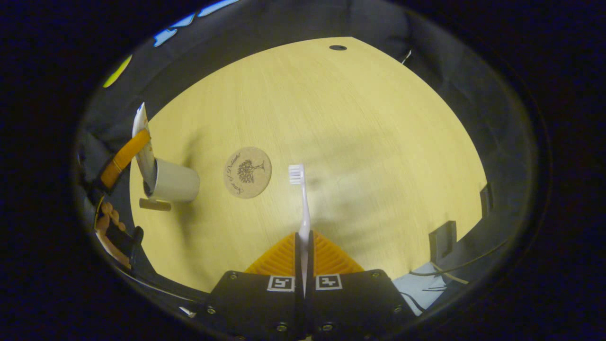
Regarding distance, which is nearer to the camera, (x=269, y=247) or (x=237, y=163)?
(x=269, y=247)

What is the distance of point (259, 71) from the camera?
1.084 feet

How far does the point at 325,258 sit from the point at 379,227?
5.97 inches

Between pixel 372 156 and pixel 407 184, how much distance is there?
0.263ft

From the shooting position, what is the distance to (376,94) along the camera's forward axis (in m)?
0.251

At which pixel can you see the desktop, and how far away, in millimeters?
[360, 141], 237 millimeters

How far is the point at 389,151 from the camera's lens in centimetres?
22.4

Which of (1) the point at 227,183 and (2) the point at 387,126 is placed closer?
(2) the point at 387,126

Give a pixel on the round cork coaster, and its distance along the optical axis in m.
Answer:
(246,172), 0.259 m

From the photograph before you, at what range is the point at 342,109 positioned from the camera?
255mm

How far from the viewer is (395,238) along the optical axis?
0.635 feet

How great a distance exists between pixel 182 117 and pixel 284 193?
18.28 inches

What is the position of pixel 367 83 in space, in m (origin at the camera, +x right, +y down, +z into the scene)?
(0.142, -0.232, 0.261)

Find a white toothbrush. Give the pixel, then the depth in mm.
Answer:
(306, 219), 154 mm

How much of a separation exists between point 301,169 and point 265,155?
12.5cm

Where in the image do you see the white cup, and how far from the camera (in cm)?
[175,182], 20.5 cm

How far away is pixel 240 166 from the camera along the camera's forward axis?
0.864 feet

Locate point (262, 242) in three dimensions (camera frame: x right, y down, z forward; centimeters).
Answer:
(-6.9, 13.0, 22.7)

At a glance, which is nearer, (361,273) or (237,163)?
(361,273)

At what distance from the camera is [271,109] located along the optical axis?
0.284m

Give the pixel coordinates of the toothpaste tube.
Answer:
(146,160)

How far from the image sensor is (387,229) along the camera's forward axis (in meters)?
0.200
